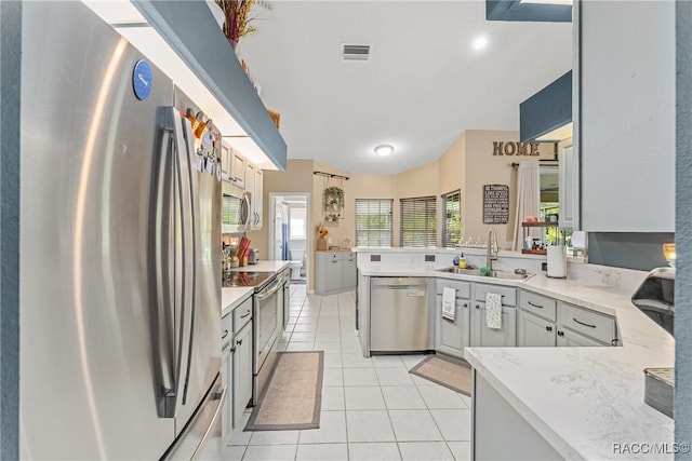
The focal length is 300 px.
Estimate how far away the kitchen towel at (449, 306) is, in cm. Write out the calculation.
Endpoints: (449, 287), (448, 320)
Physical span ≈ 33.2 cm
Apparent span = √((449 − 448)² + (320 − 287)²) = 33 px
Depth = focal length × physical span ÷ apparent span = 300 × 33.2 ÷ 33 = 301.8 cm
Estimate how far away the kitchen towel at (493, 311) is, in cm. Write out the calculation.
Endpoints: (493, 293), (493, 329)
Physical span ≈ 32.4 cm
Apparent span = 329 − 293 = 36 px
Depth = focal length × physical span ÷ apparent span = 300 × 32.4 ÷ 36 = 270.0 cm
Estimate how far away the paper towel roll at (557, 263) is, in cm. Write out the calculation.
Endpoints: (556, 245), (556, 278)
Physical span ≈ 29.4 cm
Apparent span = 278 − 245 = 33 px
Depth = focal length × physical span ÷ apparent span = 300 × 29.4 ÷ 33 = 267.3 cm
